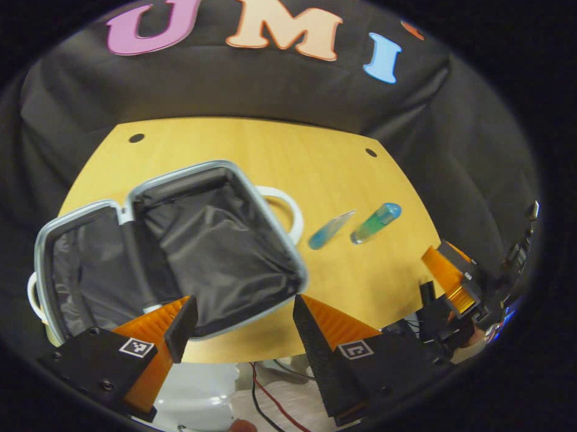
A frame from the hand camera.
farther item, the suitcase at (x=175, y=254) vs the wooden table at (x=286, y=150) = wooden table
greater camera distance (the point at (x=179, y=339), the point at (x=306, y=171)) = point at (x=306, y=171)
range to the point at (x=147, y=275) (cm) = 19
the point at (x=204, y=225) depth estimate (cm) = 33
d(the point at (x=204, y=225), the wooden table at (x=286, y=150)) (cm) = 36
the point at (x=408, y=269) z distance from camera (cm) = 44
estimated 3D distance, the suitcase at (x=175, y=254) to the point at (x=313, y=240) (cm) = 25
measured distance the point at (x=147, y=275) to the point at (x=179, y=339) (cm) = 17
